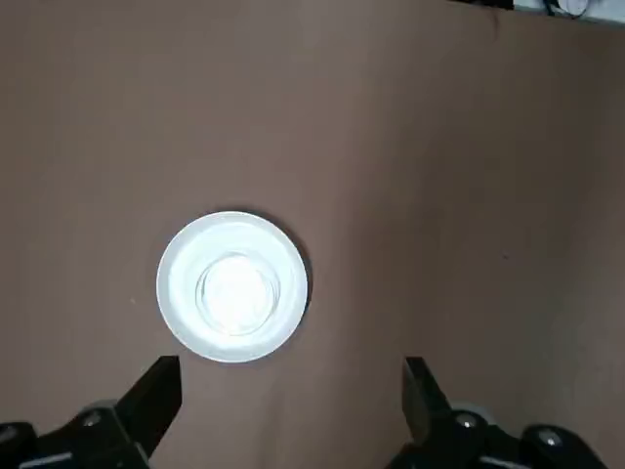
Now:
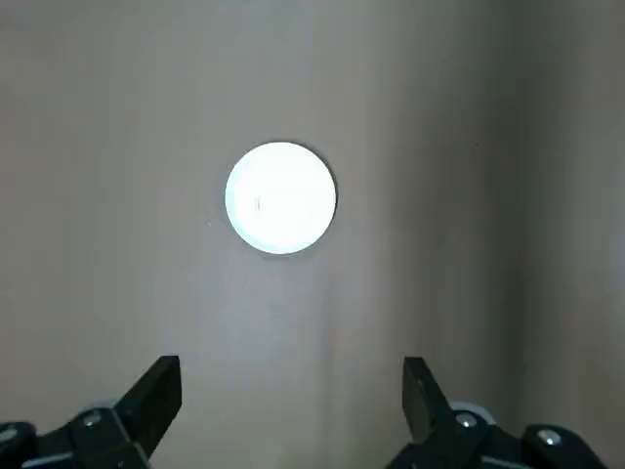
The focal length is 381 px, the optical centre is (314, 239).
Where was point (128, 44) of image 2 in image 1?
[61, 43]
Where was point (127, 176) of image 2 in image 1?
[30, 218]
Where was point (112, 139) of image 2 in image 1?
[18, 165]
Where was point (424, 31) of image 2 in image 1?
[460, 98]
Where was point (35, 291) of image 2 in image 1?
out of view
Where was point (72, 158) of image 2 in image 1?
out of view
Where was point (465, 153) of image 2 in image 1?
[489, 267]
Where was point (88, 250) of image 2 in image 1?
out of view
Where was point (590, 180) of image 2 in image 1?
out of view
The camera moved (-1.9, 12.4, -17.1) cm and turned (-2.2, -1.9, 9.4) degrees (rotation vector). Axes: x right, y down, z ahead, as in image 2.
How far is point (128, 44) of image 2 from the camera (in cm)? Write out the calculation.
Match in image 1: (61, 43)
Lens distortion: small
Corrected for the turn = (61, 43) rotated by (2.2, 1.9, -9.4) degrees = (45, 72)
Shift in x = 45 - 128 = -83 px
Pixels from centre = 45 - 314 = -269 px
Depth = (focal length · move right - pixels from centre · move ahead) / shift = (381 · (-1.9) - (-269) · (-17.1)) / (-83) = (-723.9 - 4599.9) / (-83) = -5323.8 / (-83) = 64.1 cm
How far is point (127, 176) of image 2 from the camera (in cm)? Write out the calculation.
Match in image 1: (30, 218)
Lens distortion: small
Corrected for the turn = (30, 218) rotated by (2.2, 1.9, -9.4) degrees = (48, 249)
Shift in x = 48 - 127 = -79 px
Pixels from centre = 48 - 314 = -266 px
Depth = (focal length · move right - pixels from centre · move ahead) / shift = (381 · (-1.9) - (-266) · (-17.1)) / (-79) = (-723.9 - 4548.6) / (-79) = -5272.5 / (-79) = 66.7 cm
